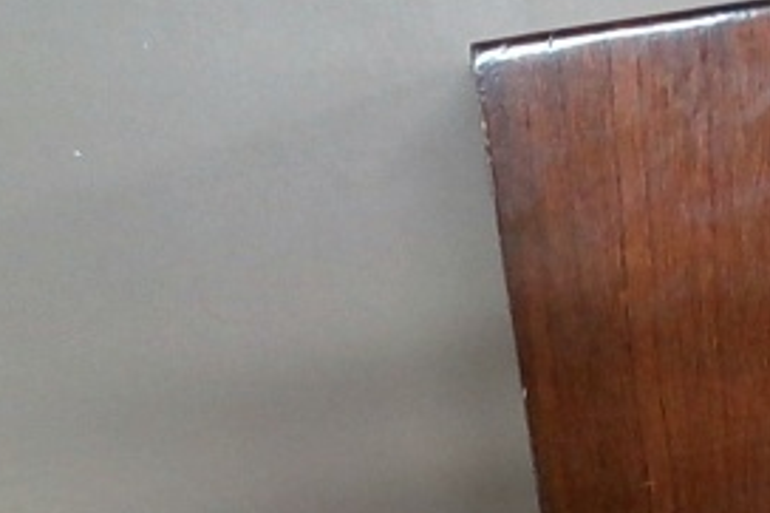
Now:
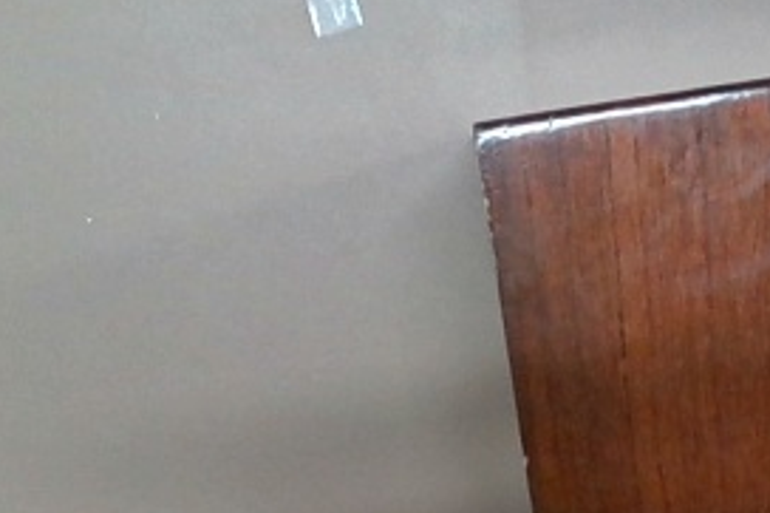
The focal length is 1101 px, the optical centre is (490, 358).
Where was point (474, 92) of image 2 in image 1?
[471, 18]
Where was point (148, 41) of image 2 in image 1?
out of view
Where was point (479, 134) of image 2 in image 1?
[477, 55]
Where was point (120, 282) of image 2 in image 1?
[110, 217]
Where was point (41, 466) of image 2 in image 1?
[33, 404]
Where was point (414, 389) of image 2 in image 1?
[411, 326]
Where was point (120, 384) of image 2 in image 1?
[112, 321]
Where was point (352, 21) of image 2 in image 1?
out of view
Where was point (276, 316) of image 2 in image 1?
[269, 251]
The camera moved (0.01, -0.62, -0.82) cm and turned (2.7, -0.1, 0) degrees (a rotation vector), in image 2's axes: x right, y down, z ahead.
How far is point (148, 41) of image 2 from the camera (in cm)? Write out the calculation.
Same point in image 1: out of view, so can't triangulate
Estimated depth ≈ 54.4 cm
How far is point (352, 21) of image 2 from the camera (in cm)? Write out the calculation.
Same point in image 1: out of view, so can't triangulate
Estimated depth ≈ 54.4 cm
